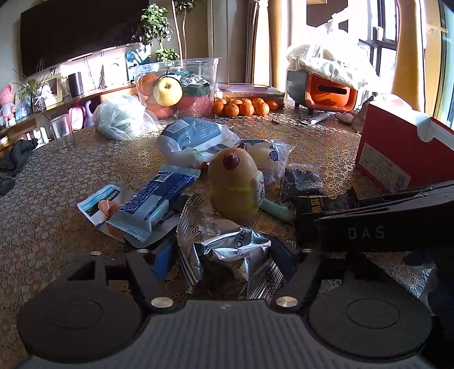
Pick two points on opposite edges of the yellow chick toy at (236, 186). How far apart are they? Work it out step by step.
True span ≈ 4.5 cm
Opposite edges: (212, 188), (264, 184)
Apparent span = √((264 - 212)² + (188 - 184)²) = 52 px
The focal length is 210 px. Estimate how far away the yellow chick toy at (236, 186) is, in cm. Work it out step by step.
Distance from the camera = focal length × true span / apparent span = 210 × 4.5 / 52 = 18.2 cm
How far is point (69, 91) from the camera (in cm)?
131.6
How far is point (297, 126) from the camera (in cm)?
45.7
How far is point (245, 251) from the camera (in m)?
0.130
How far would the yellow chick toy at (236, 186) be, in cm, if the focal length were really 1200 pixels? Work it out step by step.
Distance from the camera = focal length × true span / apparent span = 1200 × 4.5 / 52 = 103.8 cm
